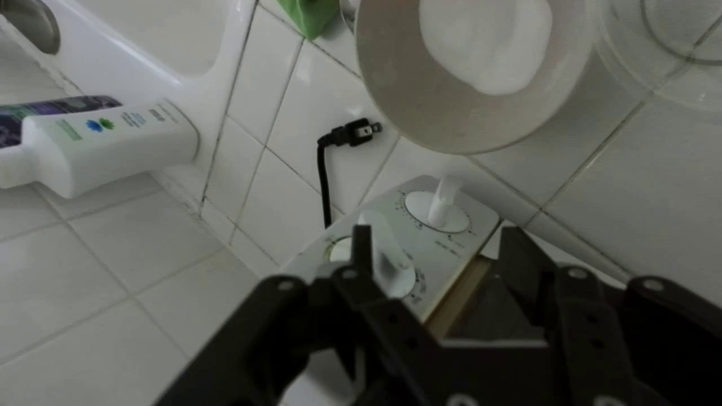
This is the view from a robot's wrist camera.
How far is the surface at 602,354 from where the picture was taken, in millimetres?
83 mm

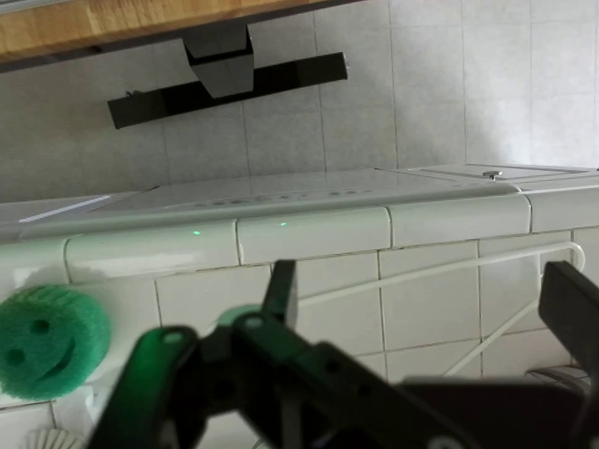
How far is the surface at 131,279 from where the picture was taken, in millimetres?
455 mm

